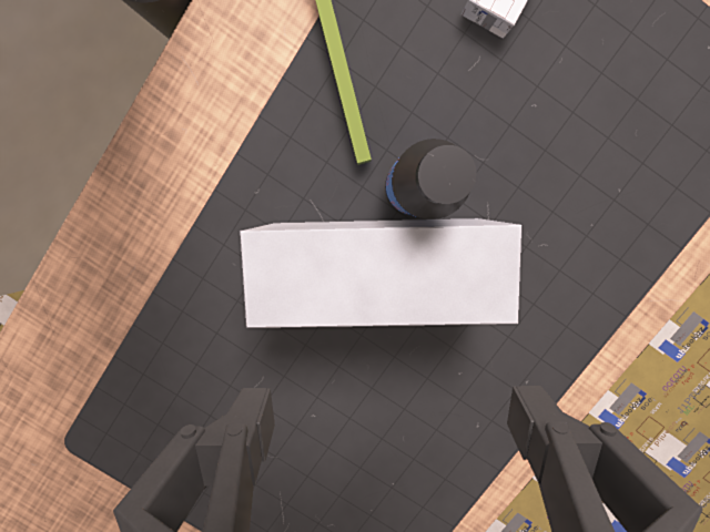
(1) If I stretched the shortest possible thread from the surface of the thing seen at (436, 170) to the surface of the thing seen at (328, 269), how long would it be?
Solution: 0.2in
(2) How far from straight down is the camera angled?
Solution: 9°
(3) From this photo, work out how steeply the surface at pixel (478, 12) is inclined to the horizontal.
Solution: 89°
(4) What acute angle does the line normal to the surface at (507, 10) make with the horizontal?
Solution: 90°
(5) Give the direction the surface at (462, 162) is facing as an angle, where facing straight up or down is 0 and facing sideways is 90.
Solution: 0°
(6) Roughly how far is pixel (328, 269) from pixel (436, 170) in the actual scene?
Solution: 3.8in
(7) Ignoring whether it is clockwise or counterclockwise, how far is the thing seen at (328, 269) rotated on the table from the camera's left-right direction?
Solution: 1°
